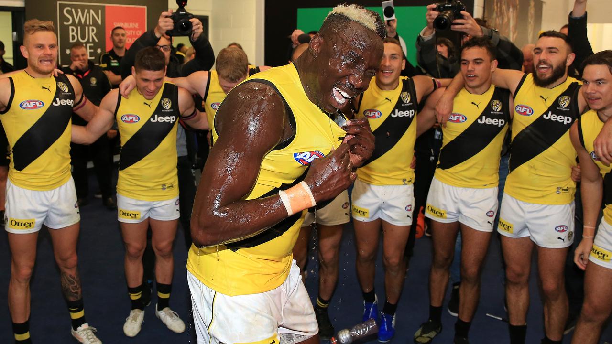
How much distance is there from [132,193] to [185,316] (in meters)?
1.02

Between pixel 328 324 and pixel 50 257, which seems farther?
pixel 50 257

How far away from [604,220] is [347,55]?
2.06m

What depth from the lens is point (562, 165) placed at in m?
3.46

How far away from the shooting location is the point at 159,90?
3.97m

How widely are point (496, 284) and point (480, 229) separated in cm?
145

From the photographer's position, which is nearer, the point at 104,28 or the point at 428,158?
the point at 428,158

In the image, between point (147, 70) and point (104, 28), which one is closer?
point (147, 70)

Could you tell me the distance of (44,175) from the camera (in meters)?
3.59

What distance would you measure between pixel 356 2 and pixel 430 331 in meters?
5.27

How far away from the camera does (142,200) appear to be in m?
3.90

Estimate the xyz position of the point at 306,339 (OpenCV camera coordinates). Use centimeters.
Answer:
(0, 71, 239)

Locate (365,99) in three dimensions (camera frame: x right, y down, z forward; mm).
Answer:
(429, -522, 4047)

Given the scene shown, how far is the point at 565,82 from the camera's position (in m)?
3.53

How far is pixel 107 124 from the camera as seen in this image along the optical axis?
3955mm

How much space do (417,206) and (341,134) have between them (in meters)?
3.48

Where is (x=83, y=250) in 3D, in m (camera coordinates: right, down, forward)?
(-2.17, 0.77, 5.49)

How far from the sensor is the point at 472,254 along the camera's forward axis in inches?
147

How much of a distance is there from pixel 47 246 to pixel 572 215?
15.4 ft

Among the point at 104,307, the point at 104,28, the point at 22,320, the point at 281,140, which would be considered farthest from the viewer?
the point at 104,28

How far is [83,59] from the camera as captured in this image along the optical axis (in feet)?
22.8

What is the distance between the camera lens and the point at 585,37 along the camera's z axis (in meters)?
3.75

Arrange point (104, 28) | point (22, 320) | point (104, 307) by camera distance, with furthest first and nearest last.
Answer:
point (104, 28)
point (104, 307)
point (22, 320)
